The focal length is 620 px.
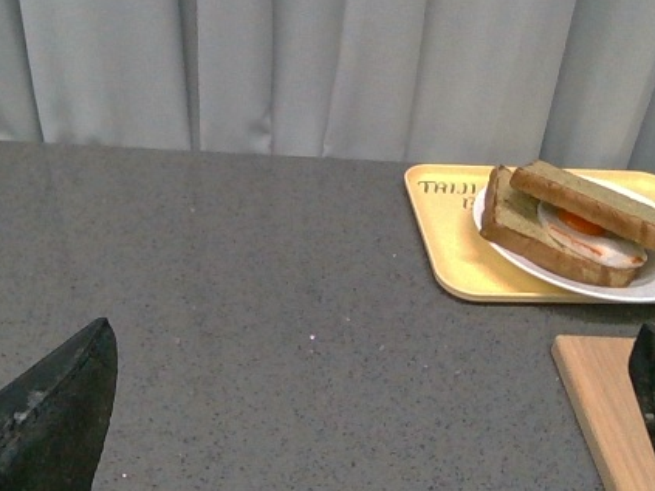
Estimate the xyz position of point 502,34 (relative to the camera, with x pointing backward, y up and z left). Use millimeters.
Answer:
(-643, 220, -183)

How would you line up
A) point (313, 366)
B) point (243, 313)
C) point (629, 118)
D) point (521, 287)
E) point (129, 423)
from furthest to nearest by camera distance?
point (629, 118), point (521, 287), point (243, 313), point (313, 366), point (129, 423)

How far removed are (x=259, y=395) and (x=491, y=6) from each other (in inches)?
17.91

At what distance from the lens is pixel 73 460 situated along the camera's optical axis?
0.08 metres

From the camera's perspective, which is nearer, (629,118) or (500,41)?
(500,41)

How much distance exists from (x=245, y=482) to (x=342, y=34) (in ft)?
1.50

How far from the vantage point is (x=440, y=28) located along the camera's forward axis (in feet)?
2.10

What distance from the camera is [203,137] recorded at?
71.0cm

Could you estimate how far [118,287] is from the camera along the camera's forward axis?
1.670 feet

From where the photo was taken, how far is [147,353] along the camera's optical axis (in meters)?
0.45

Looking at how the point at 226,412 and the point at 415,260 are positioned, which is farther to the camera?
the point at 415,260

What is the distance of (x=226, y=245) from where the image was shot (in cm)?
57.2

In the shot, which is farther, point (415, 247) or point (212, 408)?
point (415, 247)

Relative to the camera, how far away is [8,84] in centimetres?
68.4

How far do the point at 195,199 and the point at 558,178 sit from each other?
352 mm

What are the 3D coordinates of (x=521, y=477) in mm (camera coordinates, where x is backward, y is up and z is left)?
(-380, -140, -117)

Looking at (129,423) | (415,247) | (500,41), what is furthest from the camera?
(500,41)

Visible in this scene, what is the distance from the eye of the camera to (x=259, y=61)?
65.9 cm

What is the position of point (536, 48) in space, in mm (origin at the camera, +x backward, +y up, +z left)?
(-651, 208, -221)

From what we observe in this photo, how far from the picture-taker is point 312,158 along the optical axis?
2.415ft

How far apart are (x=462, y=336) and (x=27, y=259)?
376mm

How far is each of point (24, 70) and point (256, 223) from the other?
330mm

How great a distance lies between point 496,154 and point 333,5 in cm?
25.4
